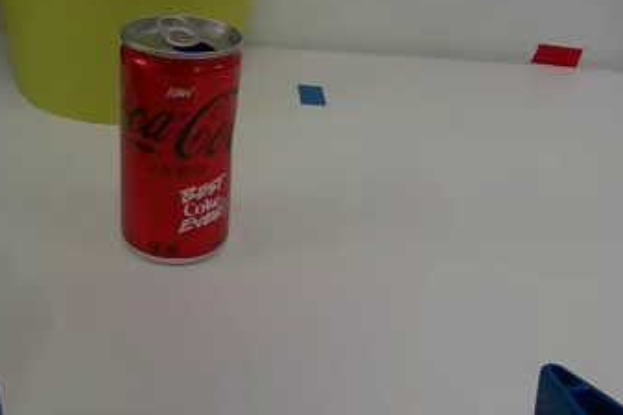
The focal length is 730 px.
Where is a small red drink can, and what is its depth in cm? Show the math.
Pixel: (179, 141)
Endpoints: (180, 17), (180, 262)
Span in pixels = 262 - 17 = 245 px
Physical span: about 11.1 cm
Distance = focal length * physical span / span in pixels = 730 * 11.1 / 245 = 33.1 cm
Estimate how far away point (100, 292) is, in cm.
31.8
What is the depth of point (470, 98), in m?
0.569
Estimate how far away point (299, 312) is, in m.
0.318
